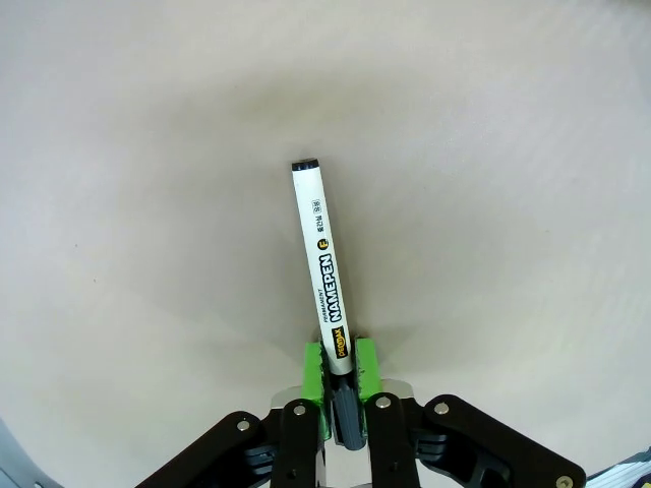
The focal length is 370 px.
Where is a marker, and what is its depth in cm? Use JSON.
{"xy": [306, 172], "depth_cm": 12.6}
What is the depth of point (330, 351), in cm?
14.2
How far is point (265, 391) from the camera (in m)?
0.17
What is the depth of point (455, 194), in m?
0.13
